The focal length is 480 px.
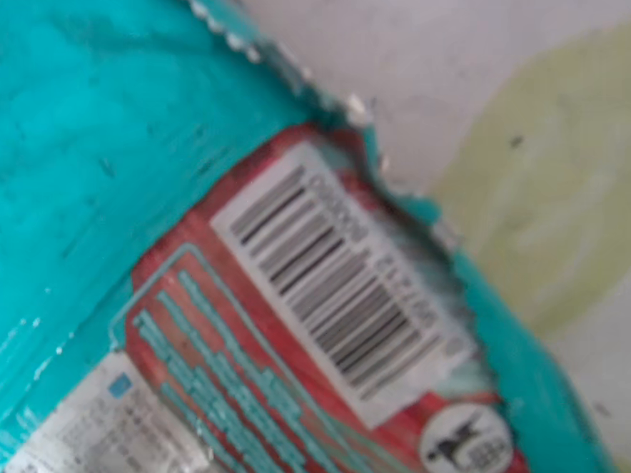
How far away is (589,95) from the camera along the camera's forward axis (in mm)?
82

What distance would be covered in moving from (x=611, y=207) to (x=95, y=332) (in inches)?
3.19

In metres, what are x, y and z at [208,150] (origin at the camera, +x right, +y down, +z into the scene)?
(-0.016, -0.011, 0.069)

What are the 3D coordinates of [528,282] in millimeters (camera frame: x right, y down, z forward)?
(33, 8, 85)

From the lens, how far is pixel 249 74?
0.070 meters

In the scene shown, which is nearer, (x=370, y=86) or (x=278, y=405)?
(x=278, y=405)

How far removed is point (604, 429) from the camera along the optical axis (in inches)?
3.32

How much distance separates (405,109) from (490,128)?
0.013 metres

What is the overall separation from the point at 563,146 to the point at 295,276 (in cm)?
4.5

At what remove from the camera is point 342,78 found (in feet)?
0.296

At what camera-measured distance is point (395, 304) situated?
65 mm

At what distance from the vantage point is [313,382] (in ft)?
0.218

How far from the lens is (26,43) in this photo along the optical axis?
3.04 inches

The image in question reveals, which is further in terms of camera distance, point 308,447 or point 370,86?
point 370,86

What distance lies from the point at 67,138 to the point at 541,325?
3.22 inches

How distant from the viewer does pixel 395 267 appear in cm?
6.6

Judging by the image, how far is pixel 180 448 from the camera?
0.237 feet

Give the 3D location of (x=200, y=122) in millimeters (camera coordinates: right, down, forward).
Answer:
(-17, -15, 70)

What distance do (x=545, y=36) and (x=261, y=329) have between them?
0.188 ft
